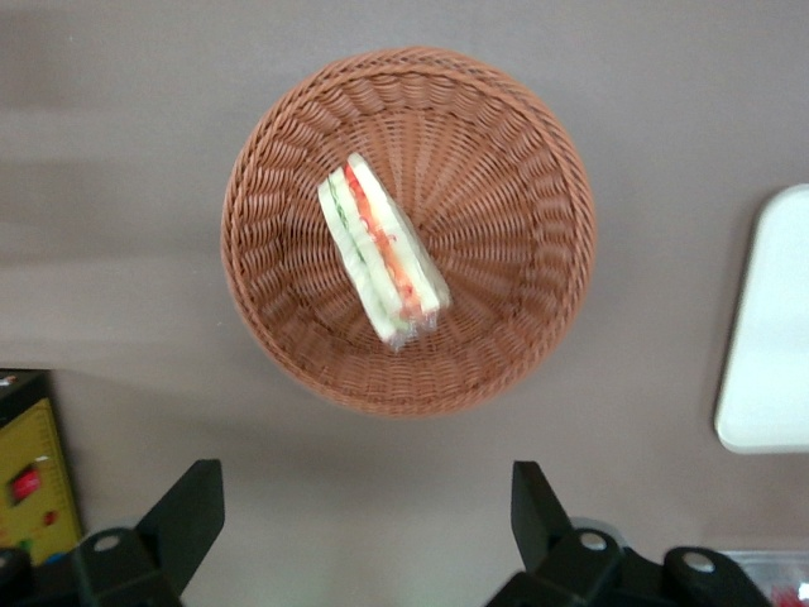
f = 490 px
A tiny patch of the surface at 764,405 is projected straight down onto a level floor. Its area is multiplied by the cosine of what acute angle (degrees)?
0°
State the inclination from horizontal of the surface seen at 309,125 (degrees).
62°
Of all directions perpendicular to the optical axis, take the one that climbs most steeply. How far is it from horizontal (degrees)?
18°
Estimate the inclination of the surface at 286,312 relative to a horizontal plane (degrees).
59°
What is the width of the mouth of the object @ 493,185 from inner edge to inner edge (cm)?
27.3 cm
